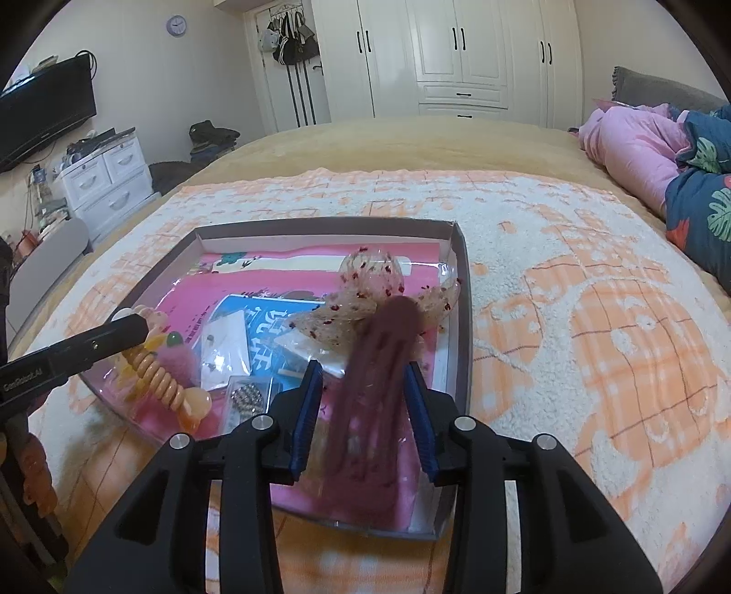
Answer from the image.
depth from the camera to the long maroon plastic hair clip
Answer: about 127 mm
